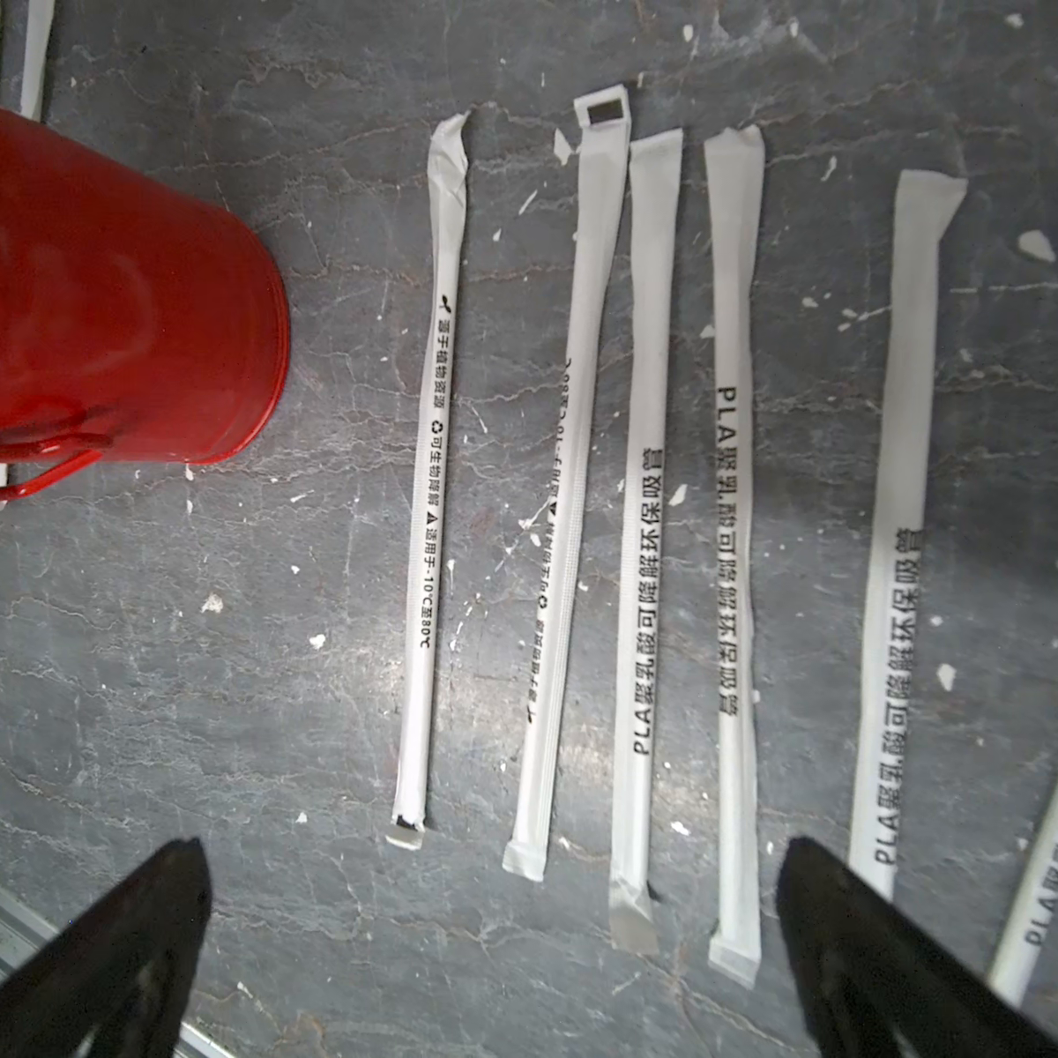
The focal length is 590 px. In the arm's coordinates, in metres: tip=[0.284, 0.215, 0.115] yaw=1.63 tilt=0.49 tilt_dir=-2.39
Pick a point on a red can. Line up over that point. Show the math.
Red can: at (77, 302)
Where the gripper would land: (608, 666)
Error right in the image ≈ -0.120 m
Error up in the image ≈ 0.097 m
Image right, in the arm's axes = (cos(yaw), sin(yaw)) = (cos(1.63), sin(1.63)) = (-0.059, 0.998)
Image up, in the arm's axes = (-sin(yaw), cos(yaw)) = (-0.998, -0.059)
Move = error right · image right + error up · image up = -0.120 · (-0.059, 0.998) + 0.097 · (-0.998, -0.059) = (-0.090, -0.125) m
Goal = tip + move = (0.284, 0.215) + (-0.090, -0.125) = (0.194, 0.090) m
Distance to move = √((-0.090)² + (-0.125)²) = 0.154 m
Lined up before the move (within 0.02 m)? 0.154 ≥ 0.02, so no
